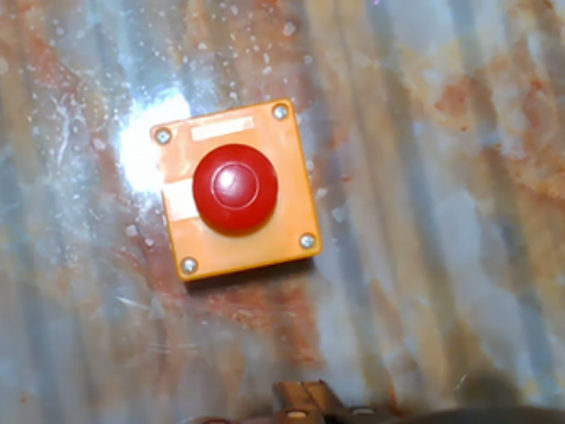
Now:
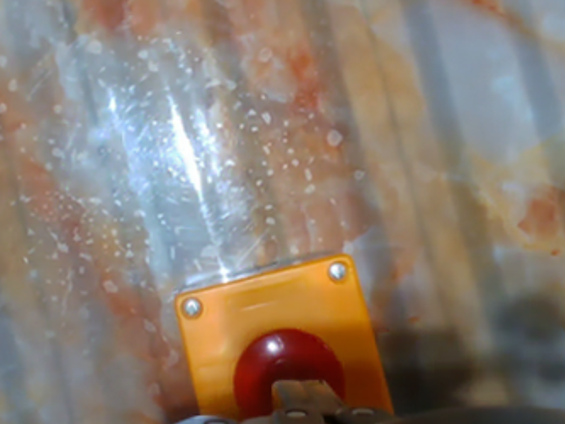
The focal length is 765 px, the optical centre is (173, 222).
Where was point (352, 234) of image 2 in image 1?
[299, 108]
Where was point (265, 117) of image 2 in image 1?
[233, 10]
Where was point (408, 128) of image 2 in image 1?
[349, 23]
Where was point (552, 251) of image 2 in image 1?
[461, 128]
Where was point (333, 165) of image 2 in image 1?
[287, 51]
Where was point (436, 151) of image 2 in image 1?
[372, 43]
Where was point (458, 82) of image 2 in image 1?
out of view
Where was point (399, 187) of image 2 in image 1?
[340, 71]
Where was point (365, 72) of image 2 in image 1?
out of view
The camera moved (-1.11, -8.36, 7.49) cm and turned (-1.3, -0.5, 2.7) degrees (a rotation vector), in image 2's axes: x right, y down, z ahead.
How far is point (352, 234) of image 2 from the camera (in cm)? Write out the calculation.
Same point in image 1: (299, 108)
Lens distortion: small
Without the rotation = (299, 108) rotated by (1.3, 0.5, -2.7) degrees = (300, 84)
Parallax in y = 84 - 234 = -150 px
Pixels from centre = 84 - 222 = -138 px
Depth = (focal length * move down - pixels from centre * move ahead) / parallax = (765 * (-8.36) - (-138) * 7.49) / (-150) = (-6395.4 - (-1033.62)) / (-150) = -5361.78 / (-150) = 35.7 cm
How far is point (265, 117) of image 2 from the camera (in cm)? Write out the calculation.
Same point in image 1: (233, 10)
Lens distortion: small
Without the rotation = (233, 10) rotated by (1.3, 0.5, -2.7) degrees = (230, -12)
Parallax in y = -12 - 117 = -129 px
Pixels from centre = -12 - 222 = -234 px
Depth = (focal length * move down - pixels from centre * move ahead) / parallax = (765 * (-8.36) - (-234) * 7.49) / (-129) = (-6395.4 - (-1752.66)) / (-129) = -4642.74 / (-129) = 36.0 cm
